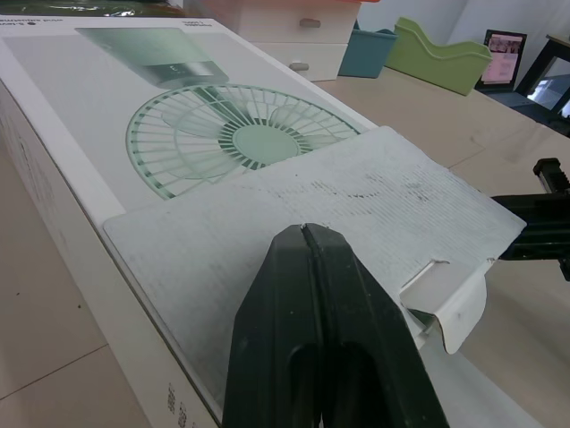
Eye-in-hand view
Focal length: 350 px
Looking at this photo, what's the depth of pixel (84, 346)?
A. 18.0 inches
B. 10.5 inches
C. 6.2 inches

C

Looking at this photo, what's the depth of pixel (46, 332)?
A. 6.2 inches
B. 9.2 inches
C. 4.2 inches

A

Looking at this photo, what's the depth of pixel (18, 181)?
A. 8.6 inches
B. 12.8 inches

A

Looking at this photo, what's the depth of pixel (547, 233)?
A. 6.9 inches
B. 24.7 inches
C. 13.0 inches
D. 46.9 inches

A

Looking at this photo, what's the depth of pixel (185, 214)?
A. 8.0 inches
B. 4.3 inches

B

